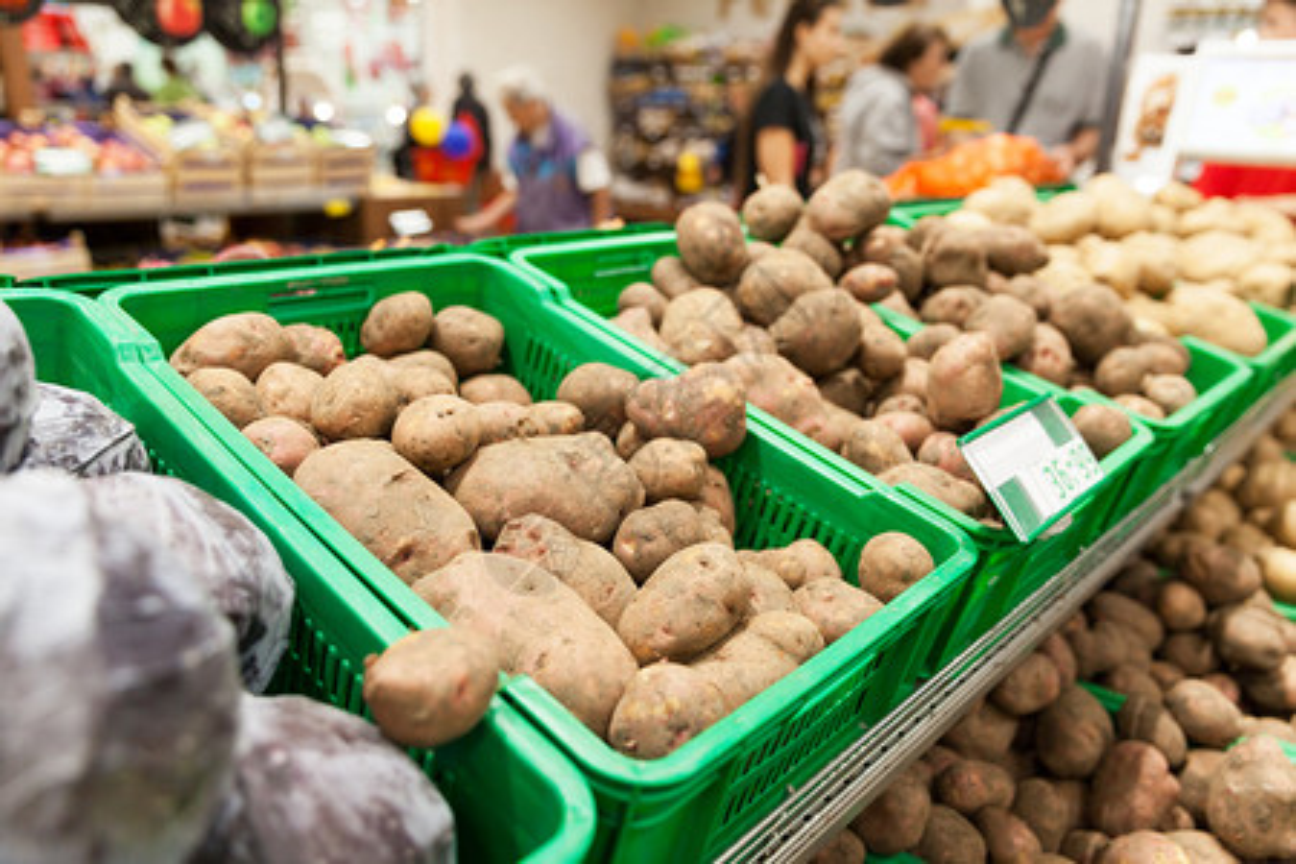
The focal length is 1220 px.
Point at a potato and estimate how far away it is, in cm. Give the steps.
Pixel: (537, 632)
Edges: (447, 565), (623, 692)
Size in the image = √((623 - 447)² + (692 - 565)²) = 217 px
Actual size ≈ 11.6 cm
Depth = focal length · actual size / size in the image = 1220 · 11.6 / 217 = 65.2 cm
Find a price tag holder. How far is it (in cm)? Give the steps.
Pixel: (1032, 465)
Edges: (1003, 416), (1061, 519)
Size in the image = √((1061 - 1003)² + (519 - 416)²) = 118 px
Actual size ≈ 7.6 cm
Depth = focal length · actual size / size in the image = 1220 · 7.6 / 118 = 78.6 cm
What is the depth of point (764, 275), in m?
1.035
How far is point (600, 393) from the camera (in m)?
0.880
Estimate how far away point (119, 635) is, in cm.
42.4
